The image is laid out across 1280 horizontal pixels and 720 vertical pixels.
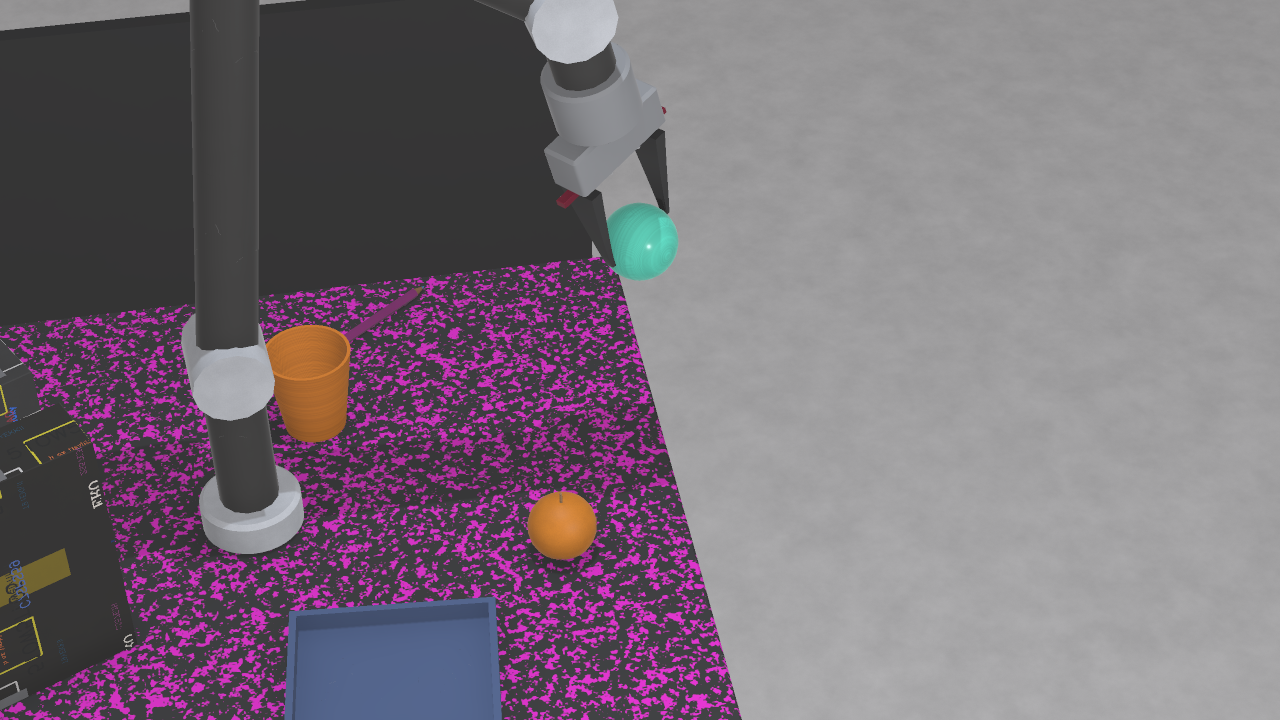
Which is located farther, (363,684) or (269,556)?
(269,556)

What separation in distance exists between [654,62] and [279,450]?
196.3cm

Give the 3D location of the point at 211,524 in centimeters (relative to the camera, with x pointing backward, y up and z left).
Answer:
(-196.8, -14.3, 37.1)

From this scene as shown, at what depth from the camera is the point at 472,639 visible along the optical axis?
74.58 inches

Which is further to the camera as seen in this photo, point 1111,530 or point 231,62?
point 1111,530

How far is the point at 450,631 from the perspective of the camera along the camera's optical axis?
190.2 centimetres

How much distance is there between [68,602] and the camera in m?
1.827

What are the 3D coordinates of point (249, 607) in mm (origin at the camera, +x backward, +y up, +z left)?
(-1931, -210, 332)

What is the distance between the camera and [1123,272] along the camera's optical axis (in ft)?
11.301

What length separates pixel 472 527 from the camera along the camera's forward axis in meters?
2.003

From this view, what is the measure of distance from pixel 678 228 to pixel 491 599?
1.700 m

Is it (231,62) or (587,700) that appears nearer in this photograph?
(231,62)

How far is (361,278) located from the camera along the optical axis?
2562 millimetres

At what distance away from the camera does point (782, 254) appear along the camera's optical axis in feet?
11.454

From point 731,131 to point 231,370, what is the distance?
199.7 cm

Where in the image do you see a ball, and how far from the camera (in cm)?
[642,241], 190.8 cm

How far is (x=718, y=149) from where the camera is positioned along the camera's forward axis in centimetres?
371.4

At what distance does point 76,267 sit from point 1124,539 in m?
1.398
